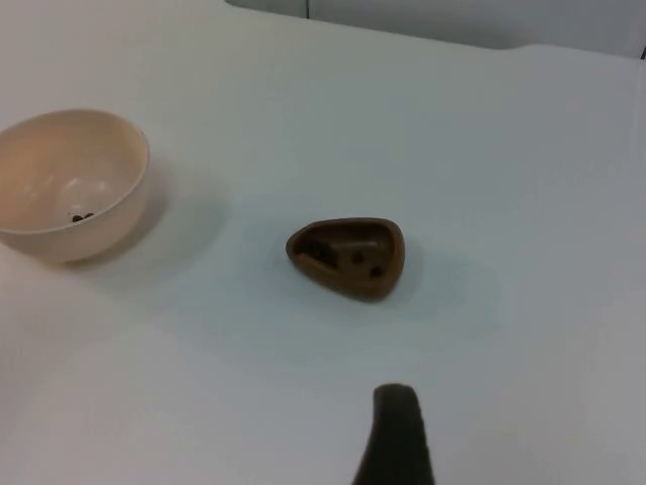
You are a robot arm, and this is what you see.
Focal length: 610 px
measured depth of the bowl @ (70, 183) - 55.7 centimeters
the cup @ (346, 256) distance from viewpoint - 48.7 centimeters
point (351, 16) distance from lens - 76.3 centimeters
